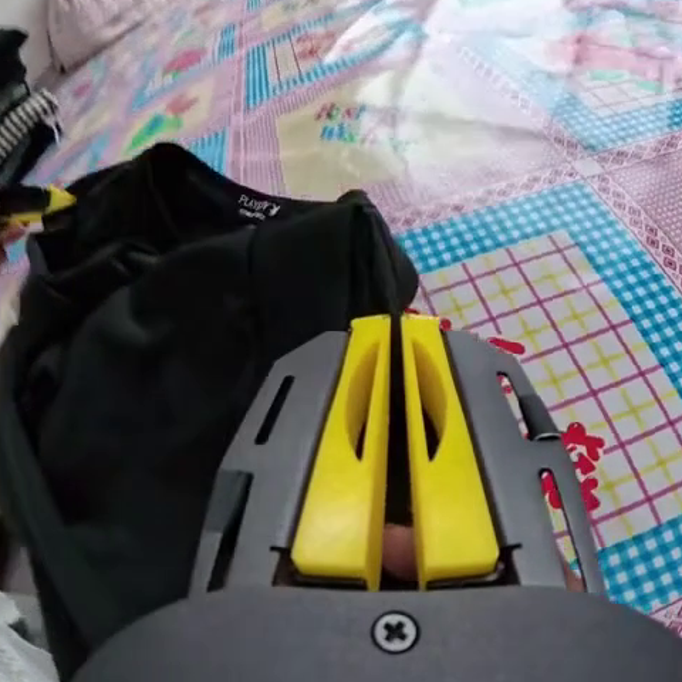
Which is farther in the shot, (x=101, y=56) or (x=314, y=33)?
(x=101, y=56)

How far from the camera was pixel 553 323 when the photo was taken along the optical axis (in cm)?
28.1

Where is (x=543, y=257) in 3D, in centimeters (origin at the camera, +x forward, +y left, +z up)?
(30.7, -17.2, 7.2)

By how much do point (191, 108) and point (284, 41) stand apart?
257 millimetres

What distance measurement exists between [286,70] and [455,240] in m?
0.564

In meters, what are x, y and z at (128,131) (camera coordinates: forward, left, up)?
(0.845, 0.544, 0.502)

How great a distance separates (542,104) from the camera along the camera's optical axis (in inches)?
15.02

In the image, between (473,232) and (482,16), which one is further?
(482,16)

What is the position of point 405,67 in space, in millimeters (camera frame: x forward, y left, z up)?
(514, -84, 414)

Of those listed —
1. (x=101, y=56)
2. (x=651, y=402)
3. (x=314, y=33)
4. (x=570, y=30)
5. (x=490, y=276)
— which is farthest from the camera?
(x=101, y=56)

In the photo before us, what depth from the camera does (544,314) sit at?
0.942 ft

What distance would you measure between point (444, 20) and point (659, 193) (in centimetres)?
53.4

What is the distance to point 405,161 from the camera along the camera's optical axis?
0.416 meters

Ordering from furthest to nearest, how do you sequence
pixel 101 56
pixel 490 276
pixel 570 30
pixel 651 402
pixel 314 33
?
1. pixel 101 56
2. pixel 314 33
3. pixel 570 30
4. pixel 490 276
5. pixel 651 402

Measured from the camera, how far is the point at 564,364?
10.47 inches

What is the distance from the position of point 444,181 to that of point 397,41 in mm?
398

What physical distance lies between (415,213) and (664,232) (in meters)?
0.241

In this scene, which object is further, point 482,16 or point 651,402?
point 482,16

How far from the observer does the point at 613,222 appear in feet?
0.967

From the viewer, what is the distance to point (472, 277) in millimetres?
324

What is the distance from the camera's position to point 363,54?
0.583 metres

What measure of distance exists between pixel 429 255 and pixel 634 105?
0.332m

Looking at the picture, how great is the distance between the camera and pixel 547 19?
474mm
